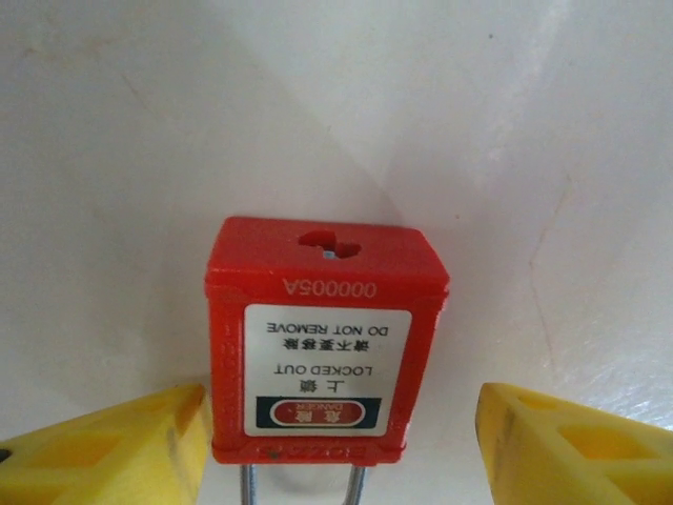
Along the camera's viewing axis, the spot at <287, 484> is 0.118 m out.
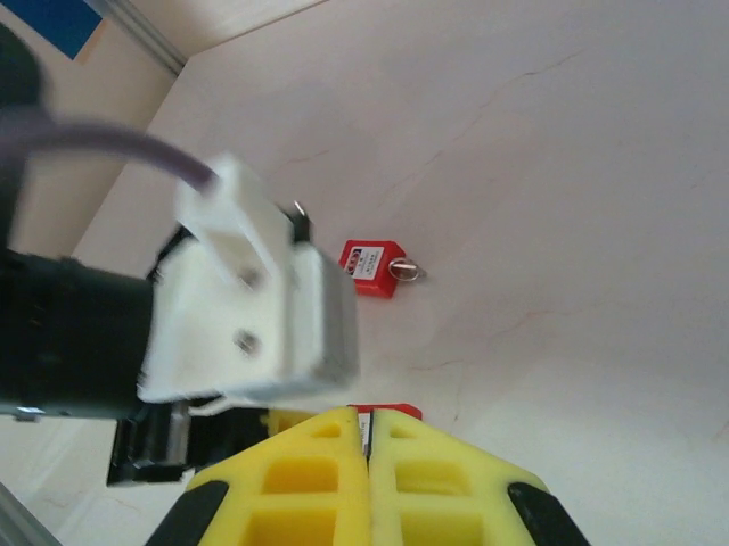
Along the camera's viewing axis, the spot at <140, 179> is 0.676 m out.
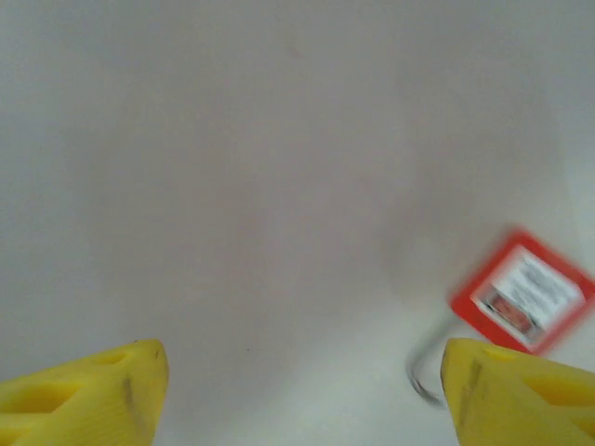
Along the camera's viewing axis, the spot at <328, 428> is 0.202 m out.
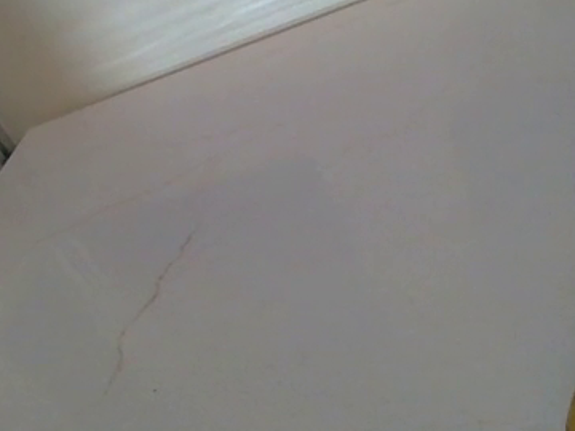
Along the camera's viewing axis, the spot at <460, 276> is 0.240 m out.
